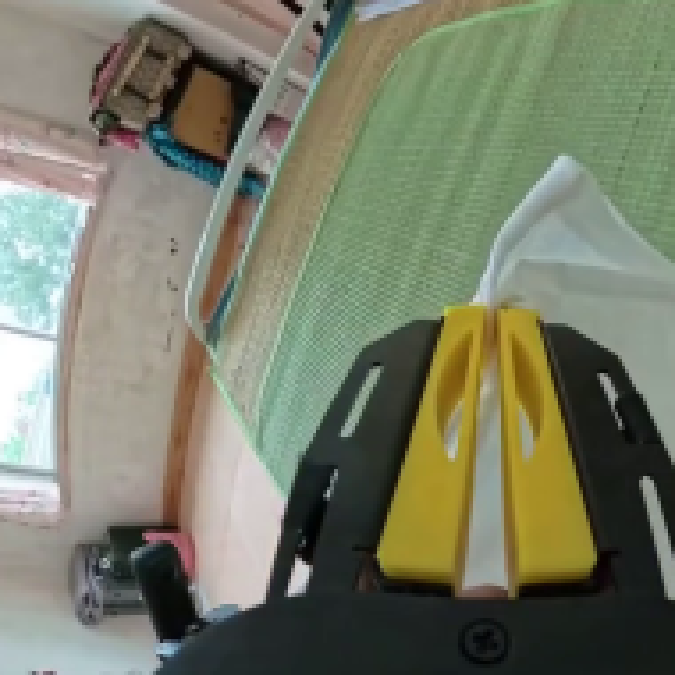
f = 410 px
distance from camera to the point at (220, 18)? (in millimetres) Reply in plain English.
The camera is 1584 mm from the point at (220, 18).
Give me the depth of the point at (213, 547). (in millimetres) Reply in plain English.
It's about 2774 mm away.
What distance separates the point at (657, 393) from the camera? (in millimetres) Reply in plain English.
Roughly 213 mm.
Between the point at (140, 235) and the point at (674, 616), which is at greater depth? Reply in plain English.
The point at (140, 235) is further.
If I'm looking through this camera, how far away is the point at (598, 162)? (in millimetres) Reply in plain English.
About 283 mm.
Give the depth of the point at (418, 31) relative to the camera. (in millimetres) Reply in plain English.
Maybe 571 mm.
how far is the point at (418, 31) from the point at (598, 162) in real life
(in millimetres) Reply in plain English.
Somewhere around 469 mm.
